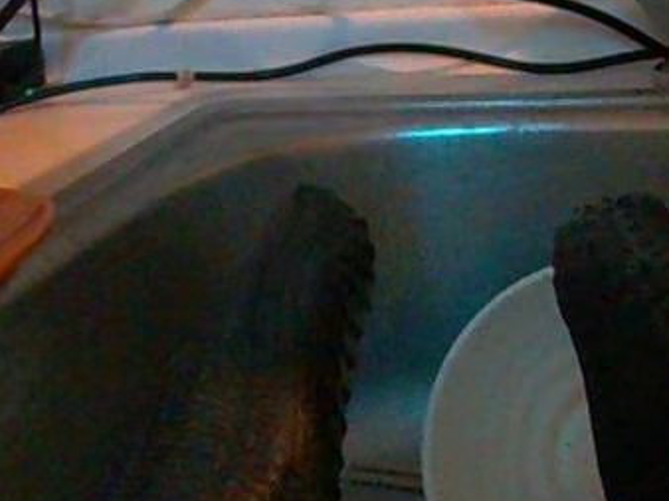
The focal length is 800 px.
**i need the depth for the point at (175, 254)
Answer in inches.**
13.5 inches, roughly.

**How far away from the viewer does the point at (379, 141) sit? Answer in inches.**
The point at (379, 141) sits about 15.3 inches away.

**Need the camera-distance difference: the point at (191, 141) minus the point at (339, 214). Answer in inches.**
The point at (191, 141) is 11.1 inches farther back.

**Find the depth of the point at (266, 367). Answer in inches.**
Approximately 2.7 inches.

